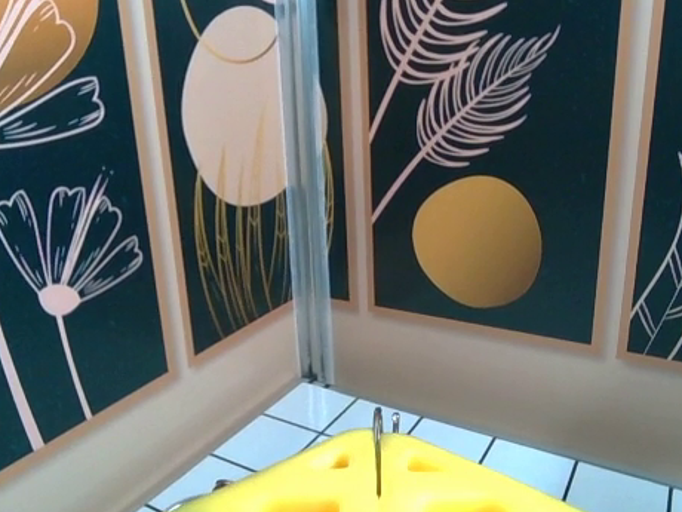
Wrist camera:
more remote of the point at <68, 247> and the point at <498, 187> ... the point at <498, 187>
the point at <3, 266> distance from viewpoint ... 0.519m
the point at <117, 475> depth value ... 0.652m
